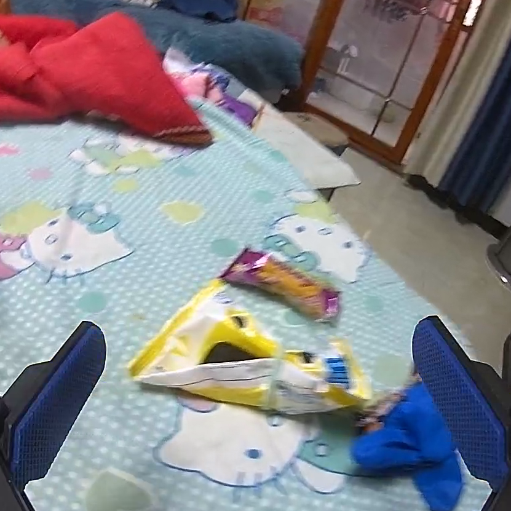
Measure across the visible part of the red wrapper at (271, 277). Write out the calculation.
Physical size ≈ 7.9 cm
Opposite edges: (233, 261), (339, 307)
Apparent size = √((339 − 233)² + (307 − 261)²) = 116 px
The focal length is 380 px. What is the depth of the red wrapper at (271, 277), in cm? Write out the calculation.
Distance = focal length × physical size / apparent size = 380 × 7.9 / 116 = 25.9 cm
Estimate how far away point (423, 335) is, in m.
0.103
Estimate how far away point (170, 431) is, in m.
0.160
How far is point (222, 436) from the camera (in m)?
0.166
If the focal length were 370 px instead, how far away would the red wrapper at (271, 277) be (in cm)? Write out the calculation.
Distance = focal length × physical size / apparent size = 370 × 7.9 / 116 = 25.2 cm
